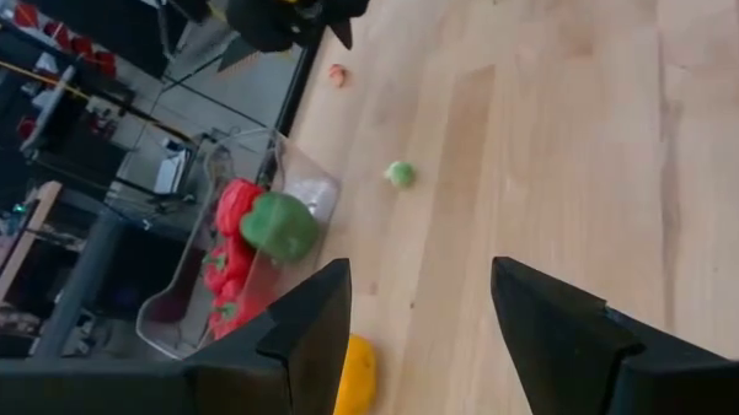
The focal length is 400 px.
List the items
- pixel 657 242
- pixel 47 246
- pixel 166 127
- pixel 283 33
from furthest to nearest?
1. pixel 166 127
2. pixel 47 246
3. pixel 283 33
4. pixel 657 242

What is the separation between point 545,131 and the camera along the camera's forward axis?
34.2 cm

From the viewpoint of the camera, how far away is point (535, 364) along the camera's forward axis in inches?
3.14

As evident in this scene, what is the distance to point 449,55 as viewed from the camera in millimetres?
468

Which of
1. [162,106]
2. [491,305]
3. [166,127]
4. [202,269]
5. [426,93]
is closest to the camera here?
[491,305]

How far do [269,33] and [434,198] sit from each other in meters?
0.228

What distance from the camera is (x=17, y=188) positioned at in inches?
95.81

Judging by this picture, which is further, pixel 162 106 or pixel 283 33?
pixel 162 106

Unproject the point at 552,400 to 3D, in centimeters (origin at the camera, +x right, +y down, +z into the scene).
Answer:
(3.4, 3.6, 7.3)

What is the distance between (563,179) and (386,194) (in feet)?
0.612

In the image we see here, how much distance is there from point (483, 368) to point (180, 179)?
3.062 meters

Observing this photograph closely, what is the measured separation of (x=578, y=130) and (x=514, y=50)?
13.0 cm

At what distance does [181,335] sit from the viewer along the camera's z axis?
46.3 centimetres

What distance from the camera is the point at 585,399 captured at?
63 millimetres

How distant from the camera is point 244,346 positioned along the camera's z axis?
0.062 metres

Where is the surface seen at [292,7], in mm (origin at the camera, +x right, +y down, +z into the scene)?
(-76, -197, 395)

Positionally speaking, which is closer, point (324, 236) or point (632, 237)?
point (632, 237)

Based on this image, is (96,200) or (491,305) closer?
(491,305)

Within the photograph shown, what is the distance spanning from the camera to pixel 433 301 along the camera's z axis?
0.347 metres

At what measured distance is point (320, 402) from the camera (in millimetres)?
77

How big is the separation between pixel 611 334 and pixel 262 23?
40.3 cm

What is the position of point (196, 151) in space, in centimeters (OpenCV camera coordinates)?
(-133.1, -43.0, 310.1)

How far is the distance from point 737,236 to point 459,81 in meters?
0.289
